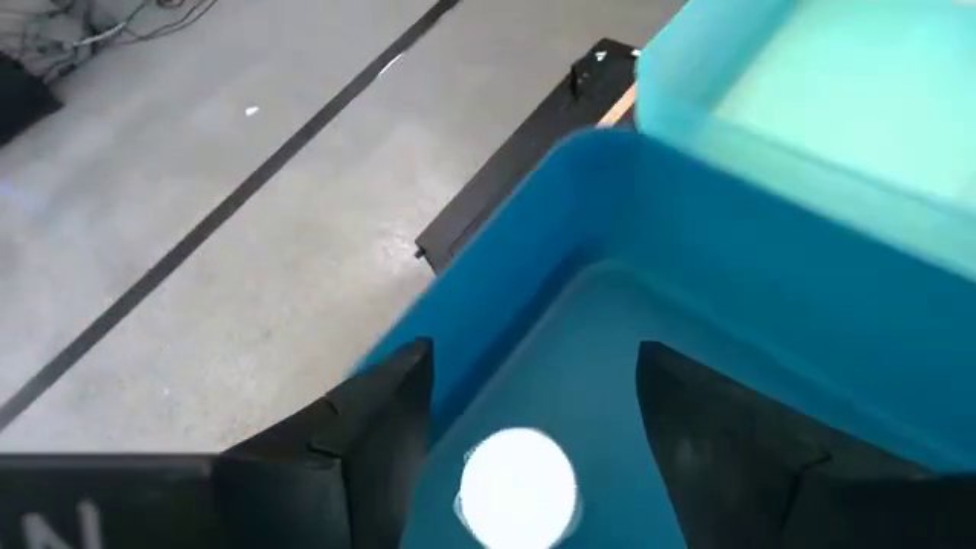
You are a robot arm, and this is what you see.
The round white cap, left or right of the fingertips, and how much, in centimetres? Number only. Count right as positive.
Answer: -0.4
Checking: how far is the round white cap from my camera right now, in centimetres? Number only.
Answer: 10.9
